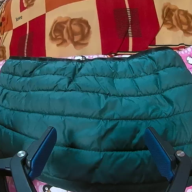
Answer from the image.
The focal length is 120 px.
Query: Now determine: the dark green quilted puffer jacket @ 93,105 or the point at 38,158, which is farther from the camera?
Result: the dark green quilted puffer jacket @ 93,105
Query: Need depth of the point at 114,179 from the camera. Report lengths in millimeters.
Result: ~115 mm
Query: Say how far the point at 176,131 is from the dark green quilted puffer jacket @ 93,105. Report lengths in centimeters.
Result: ~11.8 cm
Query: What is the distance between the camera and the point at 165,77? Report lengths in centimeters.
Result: ~17.8 cm
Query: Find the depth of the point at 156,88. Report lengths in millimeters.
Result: ~178 mm
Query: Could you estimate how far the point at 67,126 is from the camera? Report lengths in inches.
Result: ~5.9 in
